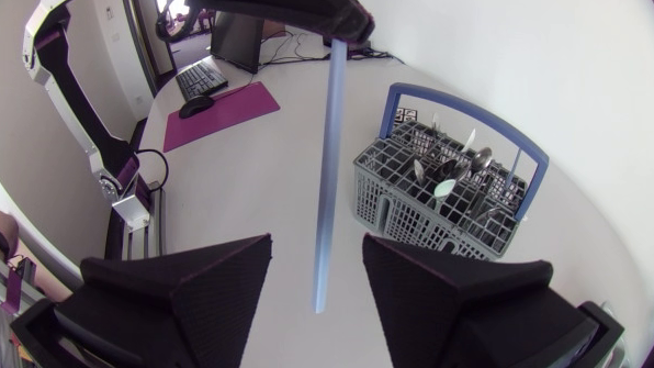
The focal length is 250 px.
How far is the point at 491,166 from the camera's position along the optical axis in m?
0.297

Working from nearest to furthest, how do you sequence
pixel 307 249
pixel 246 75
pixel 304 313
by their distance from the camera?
pixel 304 313
pixel 307 249
pixel 246 75

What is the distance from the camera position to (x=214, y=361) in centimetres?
5.4

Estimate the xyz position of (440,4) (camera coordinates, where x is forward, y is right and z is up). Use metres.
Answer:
(0.586, 0.370, 0.567)

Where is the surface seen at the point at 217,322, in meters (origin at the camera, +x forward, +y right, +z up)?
(0.059, -0.031, -0.040)

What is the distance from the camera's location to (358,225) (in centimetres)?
39.3

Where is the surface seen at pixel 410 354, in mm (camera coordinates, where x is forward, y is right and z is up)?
(63, 27, -55)

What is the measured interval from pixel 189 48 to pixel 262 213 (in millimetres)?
4711

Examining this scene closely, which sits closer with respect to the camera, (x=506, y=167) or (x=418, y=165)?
(x=418, y=165)

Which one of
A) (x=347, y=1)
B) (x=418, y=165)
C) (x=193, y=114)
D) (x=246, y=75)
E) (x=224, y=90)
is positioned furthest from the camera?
(x=246, y=75)

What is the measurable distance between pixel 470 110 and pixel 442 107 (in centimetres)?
47.4

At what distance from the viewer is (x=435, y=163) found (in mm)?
307

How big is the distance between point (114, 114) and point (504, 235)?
9.290ft

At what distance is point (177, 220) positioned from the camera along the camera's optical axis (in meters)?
0.413

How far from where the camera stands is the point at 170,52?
3294mm

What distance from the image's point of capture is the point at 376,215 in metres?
0.350

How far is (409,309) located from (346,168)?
423 millimetres

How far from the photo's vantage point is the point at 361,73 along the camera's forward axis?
2.658ft

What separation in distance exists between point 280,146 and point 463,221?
0.412 m

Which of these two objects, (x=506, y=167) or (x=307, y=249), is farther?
(x=506, y=167)

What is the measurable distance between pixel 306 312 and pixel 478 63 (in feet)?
2.525

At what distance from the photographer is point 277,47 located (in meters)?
1.126

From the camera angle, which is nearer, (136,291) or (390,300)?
(136,291)
